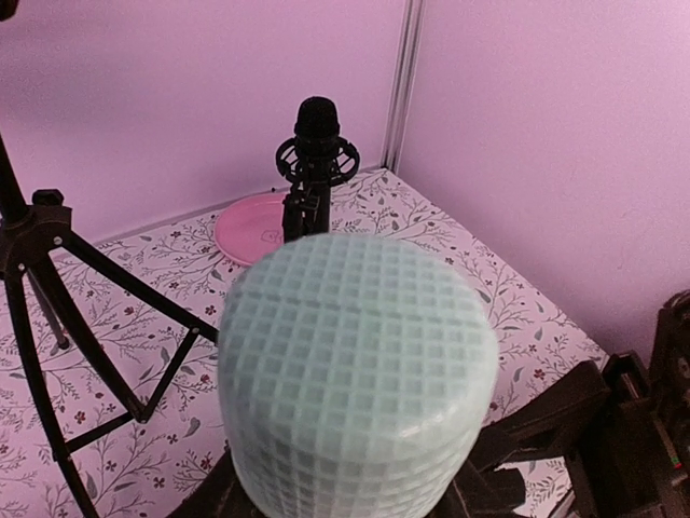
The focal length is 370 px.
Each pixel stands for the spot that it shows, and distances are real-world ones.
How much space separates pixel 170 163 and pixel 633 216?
2.541 feet

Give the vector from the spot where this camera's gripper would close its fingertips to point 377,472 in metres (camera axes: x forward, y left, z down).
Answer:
(-0.050, -0.005, -0.023)

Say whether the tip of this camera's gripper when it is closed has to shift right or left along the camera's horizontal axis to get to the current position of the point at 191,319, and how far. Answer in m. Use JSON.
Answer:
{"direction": "left", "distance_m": 0.131}

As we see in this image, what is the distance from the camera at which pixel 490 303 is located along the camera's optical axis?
55.1 cm

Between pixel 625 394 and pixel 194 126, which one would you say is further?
pixel 194 126

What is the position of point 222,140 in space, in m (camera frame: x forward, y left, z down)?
(0.626, 0.217, -0.206)

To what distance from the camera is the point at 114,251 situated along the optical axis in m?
0.558

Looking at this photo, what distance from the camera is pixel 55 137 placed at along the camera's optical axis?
1.439ft

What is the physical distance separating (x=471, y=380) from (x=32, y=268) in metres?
0.263

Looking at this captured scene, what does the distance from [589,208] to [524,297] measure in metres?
0.186

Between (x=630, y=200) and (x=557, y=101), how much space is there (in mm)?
194

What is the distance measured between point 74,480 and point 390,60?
2.784 feet

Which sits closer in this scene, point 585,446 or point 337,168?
point 585,446

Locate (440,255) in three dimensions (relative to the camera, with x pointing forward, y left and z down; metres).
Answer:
(0.630, -0.174, 0.002)

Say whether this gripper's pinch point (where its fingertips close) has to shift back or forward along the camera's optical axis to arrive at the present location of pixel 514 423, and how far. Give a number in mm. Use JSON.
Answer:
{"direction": "forward", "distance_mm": 39}

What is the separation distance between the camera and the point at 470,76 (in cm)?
61.8

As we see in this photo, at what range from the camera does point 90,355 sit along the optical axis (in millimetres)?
254

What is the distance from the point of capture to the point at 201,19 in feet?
1.540

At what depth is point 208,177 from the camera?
654 millimetres

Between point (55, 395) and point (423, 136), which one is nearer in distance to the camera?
point (55, 395)

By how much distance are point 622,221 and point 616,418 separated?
490mm

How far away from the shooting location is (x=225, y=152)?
0.645 metres

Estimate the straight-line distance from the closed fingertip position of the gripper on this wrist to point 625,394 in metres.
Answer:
0.128

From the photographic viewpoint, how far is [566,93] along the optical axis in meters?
0.471

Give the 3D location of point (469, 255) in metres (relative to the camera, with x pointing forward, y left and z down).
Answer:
(0.638, -0.231, 0.002)

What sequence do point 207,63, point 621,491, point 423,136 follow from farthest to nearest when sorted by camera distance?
point 423,136 > point 207,63 > point 621,491

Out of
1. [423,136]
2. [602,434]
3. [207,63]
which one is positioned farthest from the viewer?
[423,136]
